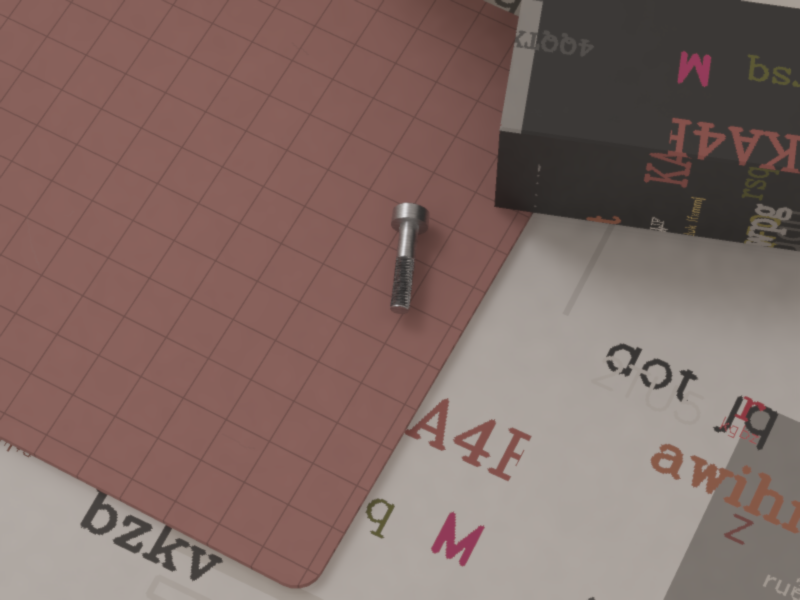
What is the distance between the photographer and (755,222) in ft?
2.394

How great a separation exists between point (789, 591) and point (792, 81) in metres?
0.148

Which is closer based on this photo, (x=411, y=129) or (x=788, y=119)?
(x=788, y=119)

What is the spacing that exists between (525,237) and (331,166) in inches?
2.53

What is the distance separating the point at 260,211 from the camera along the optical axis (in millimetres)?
748

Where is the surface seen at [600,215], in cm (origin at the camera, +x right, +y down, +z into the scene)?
(6.1, -2.6, 74.2)

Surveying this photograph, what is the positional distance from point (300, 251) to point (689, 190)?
0.392 feet

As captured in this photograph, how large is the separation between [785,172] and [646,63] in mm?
53

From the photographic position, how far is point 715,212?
0.728 metres

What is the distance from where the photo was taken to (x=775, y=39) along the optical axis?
71.9 cm

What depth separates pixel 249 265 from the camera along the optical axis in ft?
2.428

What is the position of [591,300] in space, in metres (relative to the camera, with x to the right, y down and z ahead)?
(0.058, 0.000, 0.738)

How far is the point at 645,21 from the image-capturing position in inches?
28.42

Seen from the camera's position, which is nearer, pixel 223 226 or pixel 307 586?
pixel 307 586

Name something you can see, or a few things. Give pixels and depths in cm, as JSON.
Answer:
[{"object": "bolt", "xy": [409, 231], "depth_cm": 73.5}]

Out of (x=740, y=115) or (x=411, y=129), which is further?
(x=411, y=129)

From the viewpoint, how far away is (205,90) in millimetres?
768

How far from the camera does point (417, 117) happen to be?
2.504 ft
